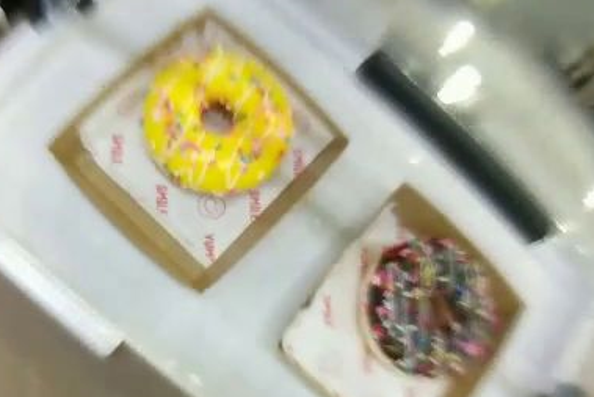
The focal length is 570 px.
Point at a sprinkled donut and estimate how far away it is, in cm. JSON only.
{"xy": [430, 309], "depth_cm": 34.8}
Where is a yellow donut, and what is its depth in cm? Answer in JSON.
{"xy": [218, 162], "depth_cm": 33.3}
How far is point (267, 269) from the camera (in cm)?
36.4
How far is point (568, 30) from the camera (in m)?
1.566
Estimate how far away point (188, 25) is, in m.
0.343
